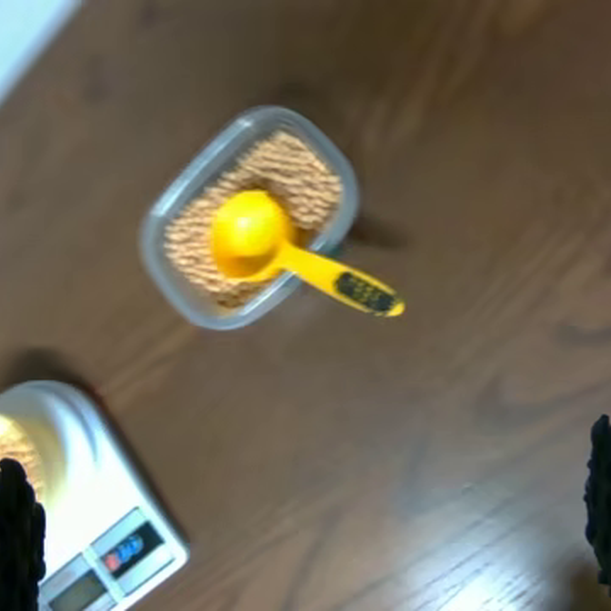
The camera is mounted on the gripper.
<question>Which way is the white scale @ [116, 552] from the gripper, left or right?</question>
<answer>That's left.</answer>
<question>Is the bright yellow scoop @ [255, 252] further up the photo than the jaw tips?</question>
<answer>Yes.</answer>
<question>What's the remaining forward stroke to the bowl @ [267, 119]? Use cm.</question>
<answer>34.6 cm.</answer>
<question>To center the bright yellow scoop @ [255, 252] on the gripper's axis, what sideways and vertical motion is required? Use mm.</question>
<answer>The gripper should go 30 mm left and 64 mm down.</answer>
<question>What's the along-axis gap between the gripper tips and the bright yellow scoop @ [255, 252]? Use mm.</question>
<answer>Looks like 314 mm.</answer>
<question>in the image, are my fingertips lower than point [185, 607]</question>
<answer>No.</answer>
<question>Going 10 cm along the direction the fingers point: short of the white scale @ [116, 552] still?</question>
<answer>Yes</answer>
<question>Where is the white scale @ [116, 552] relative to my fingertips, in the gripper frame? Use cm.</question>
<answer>In the gripper's own frame, the offset from the fingertips to the white scale @ [116, 552] is 15.5 cm left, 32.2 cm down and 26.8 cm forward.</answer>
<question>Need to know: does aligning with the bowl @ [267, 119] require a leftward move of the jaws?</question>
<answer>Yes</answer>
